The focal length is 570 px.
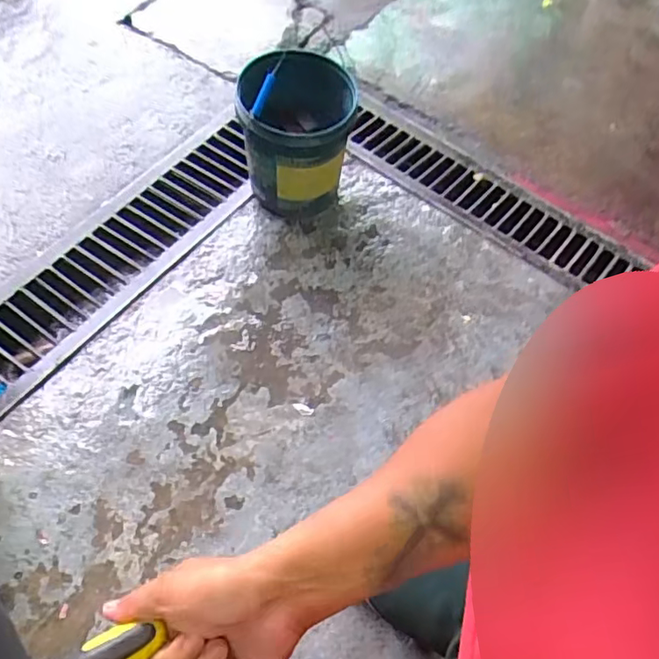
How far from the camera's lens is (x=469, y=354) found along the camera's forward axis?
1.549 meters

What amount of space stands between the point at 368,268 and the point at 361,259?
42 millimetres

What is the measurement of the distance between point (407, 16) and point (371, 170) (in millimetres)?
1021

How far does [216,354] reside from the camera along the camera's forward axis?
148.6 centimetres

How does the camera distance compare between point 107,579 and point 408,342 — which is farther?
point 408,342

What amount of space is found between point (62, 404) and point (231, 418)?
41.2 centimetres

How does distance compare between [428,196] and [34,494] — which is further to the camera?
[428,196]

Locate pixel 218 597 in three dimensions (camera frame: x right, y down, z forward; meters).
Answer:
(-0.071, 0.172, 0.351)

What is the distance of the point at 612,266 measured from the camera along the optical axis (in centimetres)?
183.3

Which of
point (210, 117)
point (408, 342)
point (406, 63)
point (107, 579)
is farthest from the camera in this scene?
point (406, 63)

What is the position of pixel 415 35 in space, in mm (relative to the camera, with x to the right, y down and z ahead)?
(341, -1157, 2442)

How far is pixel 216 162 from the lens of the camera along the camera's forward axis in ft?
6.419

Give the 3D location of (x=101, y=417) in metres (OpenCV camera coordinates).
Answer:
(-0.556, 0.215, 1.371)

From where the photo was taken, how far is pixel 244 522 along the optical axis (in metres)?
1.240

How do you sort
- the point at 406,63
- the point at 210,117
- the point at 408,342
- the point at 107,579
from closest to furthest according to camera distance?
the point at 107,579
the point at 408,342
the point at 210,117
the point at 406,63

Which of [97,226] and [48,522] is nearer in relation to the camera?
[48,522]

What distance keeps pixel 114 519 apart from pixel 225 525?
0.251 meters

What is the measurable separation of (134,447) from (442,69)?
6.168ft

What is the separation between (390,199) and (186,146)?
0.717 metres

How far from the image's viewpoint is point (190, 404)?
4.584 ft

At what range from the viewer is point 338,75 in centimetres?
165.5

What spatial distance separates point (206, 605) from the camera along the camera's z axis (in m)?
0.349

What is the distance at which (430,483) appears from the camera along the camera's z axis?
380 mm
